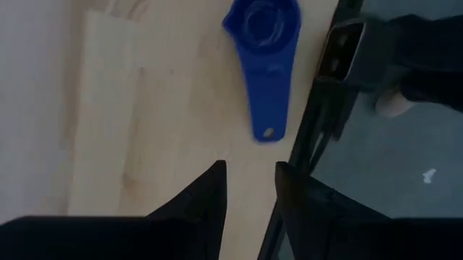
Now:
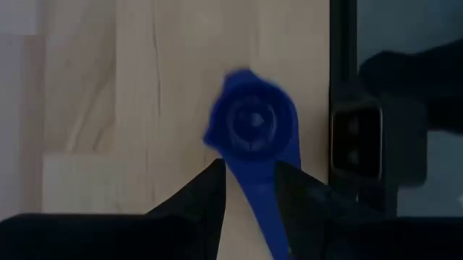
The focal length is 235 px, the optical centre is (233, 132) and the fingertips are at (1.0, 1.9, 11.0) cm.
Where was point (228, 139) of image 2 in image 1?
[241, 28]
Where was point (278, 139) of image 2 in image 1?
[280, 41]
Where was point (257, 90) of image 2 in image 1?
out of view
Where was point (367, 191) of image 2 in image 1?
[335, 92]
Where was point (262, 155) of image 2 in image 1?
[265, 52]
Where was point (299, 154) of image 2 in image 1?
[294, 58]
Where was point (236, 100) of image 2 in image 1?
[257, 1]
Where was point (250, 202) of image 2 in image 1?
[248, 85]
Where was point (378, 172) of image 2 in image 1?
[347, 75]
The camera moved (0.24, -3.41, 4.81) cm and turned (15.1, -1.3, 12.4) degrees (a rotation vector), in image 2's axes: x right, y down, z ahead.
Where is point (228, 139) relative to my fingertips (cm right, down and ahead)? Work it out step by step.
Same point in image 1: (241, 28)
Lens distortion: small
Without the rotation = (241, 28) rotated by (-15.1, 1.3, -12.4) degrees = (231, 95)
Parallax in y = 95 - 139 = -44 px
Pixels from centre = 95 - 132 = -37 px
Depth = (focal length · move down - pixels from centre · move ahead) / parallax = (235 · (-3.41) - (-37) · 4.81) / (-44) = (-801.35 - (-177.97)) / (-44) = -623.38 / (-44) = 14.2 cm
Right of the camera = (x - centre x) · depth / focal length = (228 - 233) · 14.2 / 235 = -0.3 cm
Down from the camera = (y - centre y) · depth / focal length = (139 - 132) · 14.2 / 235 = 0.4 cm
From the fingertips = (right, down, depth) - fingertips = (-0.3, 0.4, 14.2) - (1.0, 1.9, 11.0) = (-1.3, -1.5, 3.2) cm
Between the fingers? no
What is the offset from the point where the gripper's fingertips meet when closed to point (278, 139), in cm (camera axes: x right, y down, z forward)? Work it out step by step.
Same point in image 1: (280, 41)
Lens distortion: small
Without the rotation = (280, 41) rotated by (-15.1, 1.3, -12.4) degrees = (269, 99)
Parallax in y = 99 - 139 = -40 px
Pixels from centre = 99 - 132 = -33 px
Depth = (focal length · move down - pixels from centre · move ahead) / parallax = (235 · (-3.41) - (-33) · 4.81) / (-40) = (-801.35 - (-158.73)) / (-40) = -642.62 / (-40) = 16.1 cm
Right of the camera = (x - centre x) · depth / focal length = (278 - 233) · 16.1 / 235 = 3.1 cm
Down from the camera = (y - centre y) · depth / focal length = (139 - 132) · 16.1 / 235 = 0.5 cm
From the fingertips = (right, down, depth) - fingertips = (3.1, 0.5, 16.1) - (1.0, 1.9, 11.0) = (2.1, -1.4, 5.1) cm
Between the fingers? no
